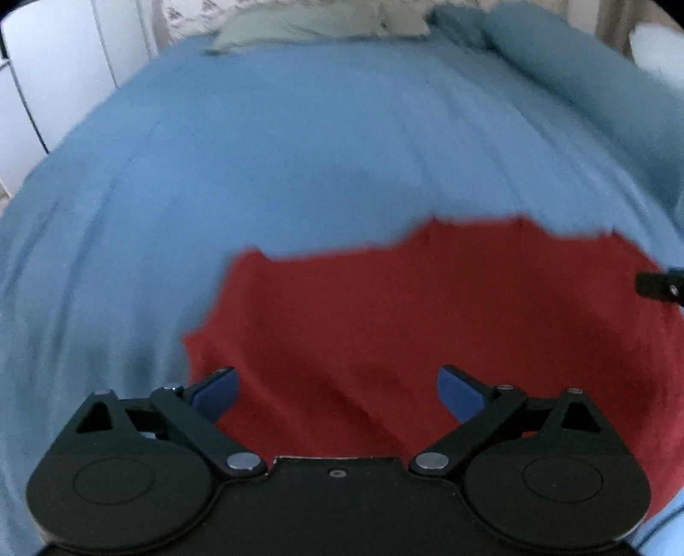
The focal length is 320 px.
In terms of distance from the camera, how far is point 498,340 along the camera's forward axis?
0.629ft

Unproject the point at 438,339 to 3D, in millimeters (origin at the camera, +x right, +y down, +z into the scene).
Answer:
(61, 26, 193)

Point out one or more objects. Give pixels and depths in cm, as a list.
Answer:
- pale green pillow [316, 23]: 68.3 cm
- red garment [427, 308]: 20.6 cm
- blue bedsheet [299, 149]: 32.7 cm

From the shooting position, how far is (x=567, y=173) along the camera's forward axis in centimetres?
31.8

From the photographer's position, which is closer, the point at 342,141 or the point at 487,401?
the point at 487,401

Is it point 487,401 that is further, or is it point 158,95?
point 158,95

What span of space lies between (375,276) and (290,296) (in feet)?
0.200

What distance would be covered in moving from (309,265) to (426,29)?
97.5 cm

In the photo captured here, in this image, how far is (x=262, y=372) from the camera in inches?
7.23

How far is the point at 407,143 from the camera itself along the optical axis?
335 millimetres

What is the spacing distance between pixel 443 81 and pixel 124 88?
83.3cm

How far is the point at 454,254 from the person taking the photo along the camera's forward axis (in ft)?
0.761

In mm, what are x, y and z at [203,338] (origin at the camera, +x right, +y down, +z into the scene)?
(-91, 27, 197)

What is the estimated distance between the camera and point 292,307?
20.9 centimetres

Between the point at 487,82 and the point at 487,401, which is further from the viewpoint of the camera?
the point at 487,82

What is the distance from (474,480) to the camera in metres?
0.052

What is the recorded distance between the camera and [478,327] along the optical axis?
0.647 feet

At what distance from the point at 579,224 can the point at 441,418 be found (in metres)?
0.264
